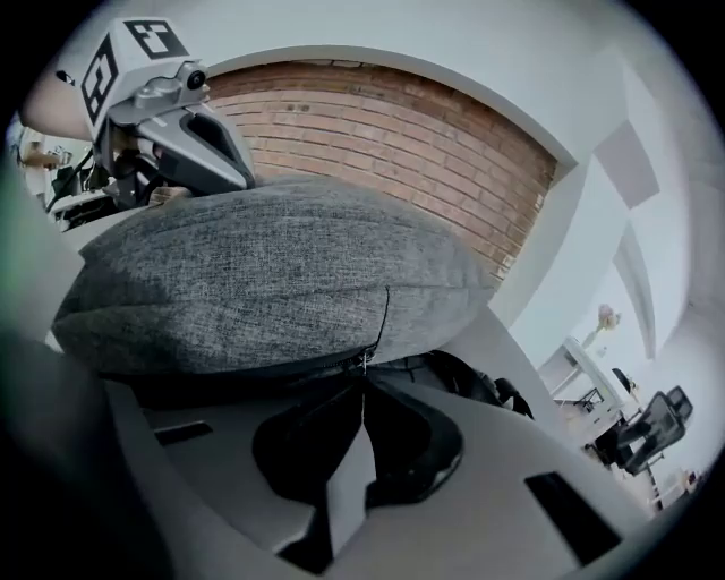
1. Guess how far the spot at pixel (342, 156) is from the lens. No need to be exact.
22in
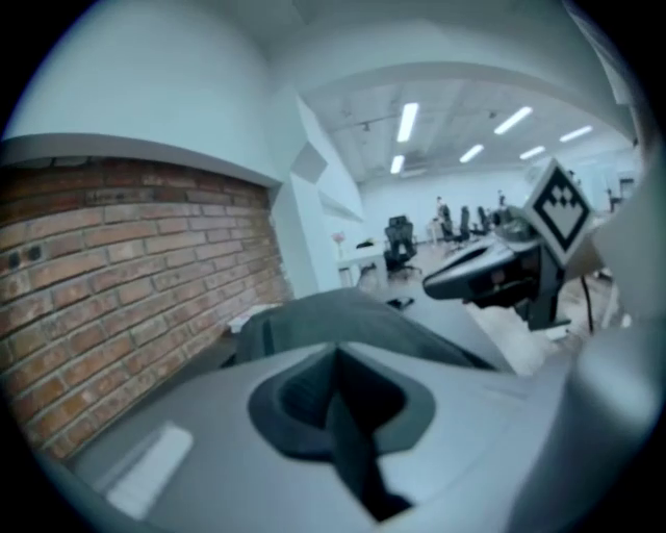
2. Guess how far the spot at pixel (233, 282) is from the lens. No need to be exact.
24in
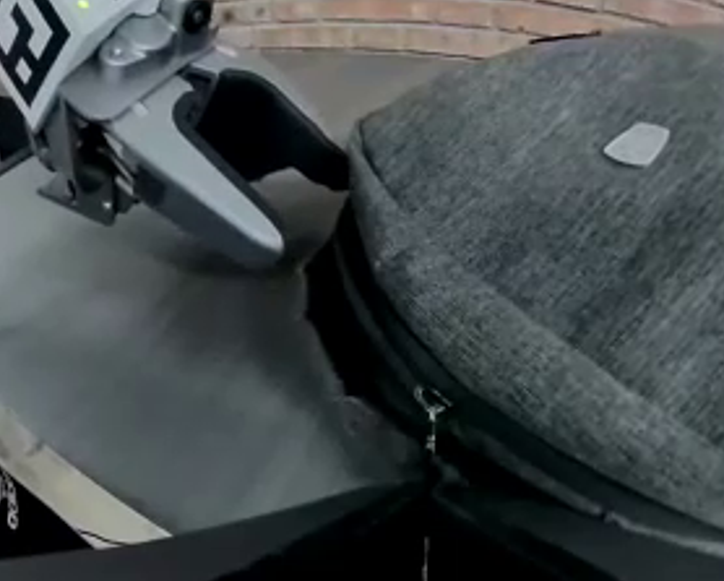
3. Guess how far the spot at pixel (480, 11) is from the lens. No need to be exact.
24in
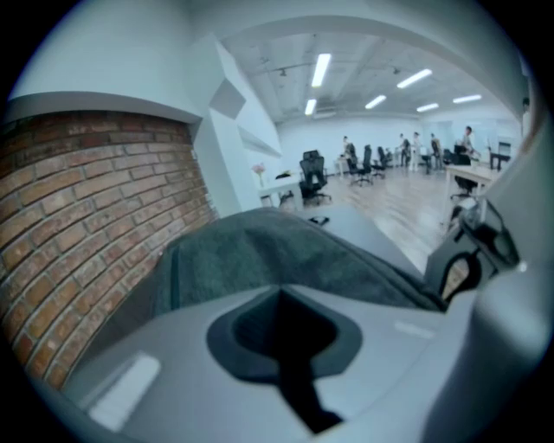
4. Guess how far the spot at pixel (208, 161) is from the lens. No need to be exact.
29in
